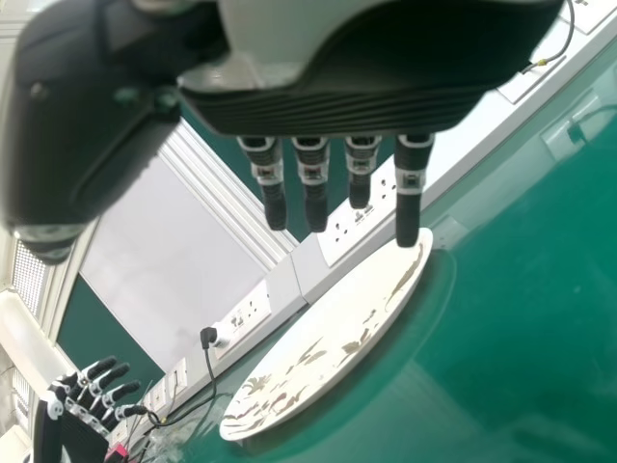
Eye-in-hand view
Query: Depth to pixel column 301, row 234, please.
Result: I'd estimate 744 millimeters.
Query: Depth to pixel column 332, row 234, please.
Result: I'd estimate 638 millimeters.
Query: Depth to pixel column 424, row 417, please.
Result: I'd estimate 154 millimeters.
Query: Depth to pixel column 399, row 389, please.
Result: I'd estimate 190 millimeters.
